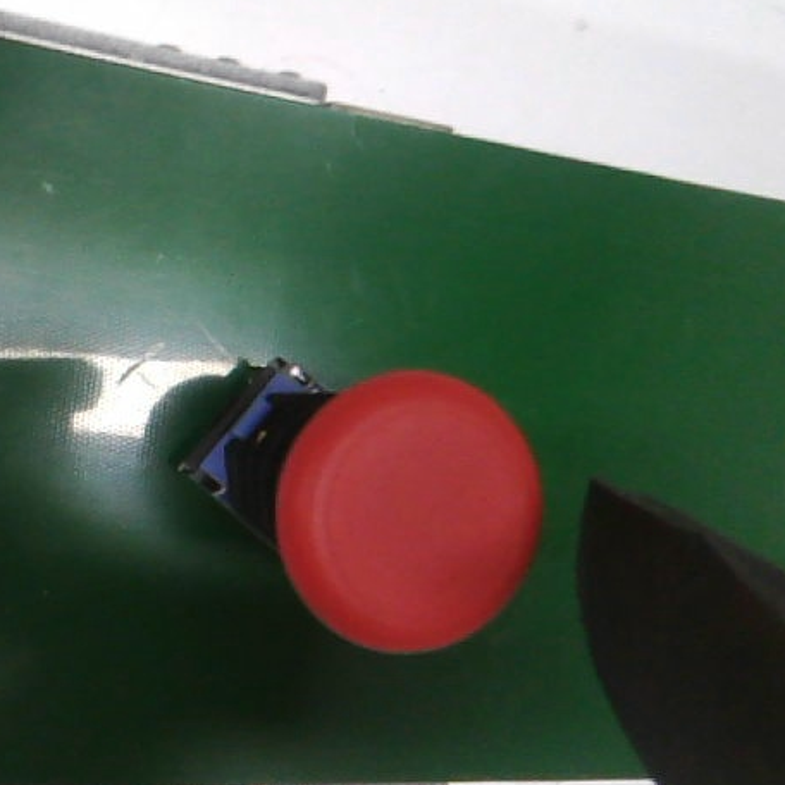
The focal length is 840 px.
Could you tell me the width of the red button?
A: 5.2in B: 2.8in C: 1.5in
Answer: C
